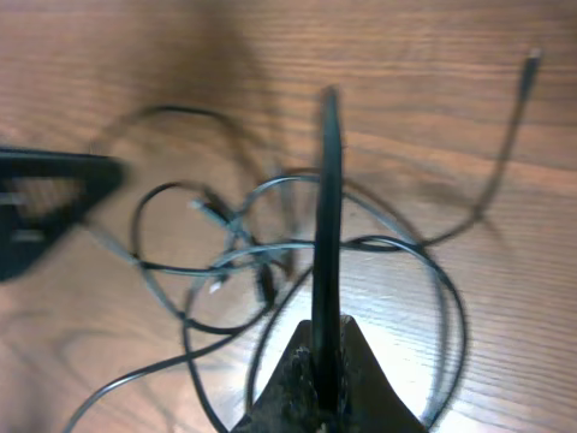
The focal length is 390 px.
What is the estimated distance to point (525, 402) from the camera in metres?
0.26

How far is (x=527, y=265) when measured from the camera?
258mm

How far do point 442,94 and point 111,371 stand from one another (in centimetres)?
40.1

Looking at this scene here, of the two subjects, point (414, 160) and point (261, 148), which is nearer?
point (414, 160)

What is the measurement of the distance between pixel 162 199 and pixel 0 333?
0.27 metres

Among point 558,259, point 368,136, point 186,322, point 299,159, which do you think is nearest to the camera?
point 558,259

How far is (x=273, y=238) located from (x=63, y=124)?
27.2cm

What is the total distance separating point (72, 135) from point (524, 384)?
46.9cm

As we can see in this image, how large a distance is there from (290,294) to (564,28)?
0.28m

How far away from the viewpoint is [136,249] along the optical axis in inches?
15.38

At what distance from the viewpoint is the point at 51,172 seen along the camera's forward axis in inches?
8.55

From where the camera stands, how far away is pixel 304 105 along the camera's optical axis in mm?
323

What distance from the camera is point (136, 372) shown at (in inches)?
15.35

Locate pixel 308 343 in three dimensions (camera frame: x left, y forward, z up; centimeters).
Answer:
(-0.4, 7.9, -2.6)

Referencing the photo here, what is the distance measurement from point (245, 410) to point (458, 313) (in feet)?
0.66

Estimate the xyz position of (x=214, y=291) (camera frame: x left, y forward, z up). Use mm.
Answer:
(65, 356, -67)

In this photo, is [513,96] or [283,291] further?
[283,291]

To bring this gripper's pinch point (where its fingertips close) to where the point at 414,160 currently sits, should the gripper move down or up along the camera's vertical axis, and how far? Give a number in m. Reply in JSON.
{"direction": "up", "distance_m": 0.077}

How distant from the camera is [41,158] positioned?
21.5 cm

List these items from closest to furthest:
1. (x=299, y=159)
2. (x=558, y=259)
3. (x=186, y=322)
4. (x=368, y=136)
(x=558, y=259)
(x=368, y=136)
(x=299, y=159)
(x=186, y=322)

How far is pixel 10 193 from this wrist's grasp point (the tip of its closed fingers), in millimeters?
191

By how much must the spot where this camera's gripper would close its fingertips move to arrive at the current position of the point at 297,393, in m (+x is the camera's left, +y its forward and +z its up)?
(0.005, -0.033, 0.007)

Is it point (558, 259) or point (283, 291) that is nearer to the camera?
point (558, 259)

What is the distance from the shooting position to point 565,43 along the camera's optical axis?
249 millimetres

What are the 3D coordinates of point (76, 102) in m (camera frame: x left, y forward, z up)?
(0.222, 0.423, 0.119)

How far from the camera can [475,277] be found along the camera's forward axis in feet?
0.89

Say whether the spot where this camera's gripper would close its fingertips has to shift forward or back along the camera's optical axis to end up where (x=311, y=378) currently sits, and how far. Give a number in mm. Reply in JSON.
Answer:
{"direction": "back", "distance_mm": 25}
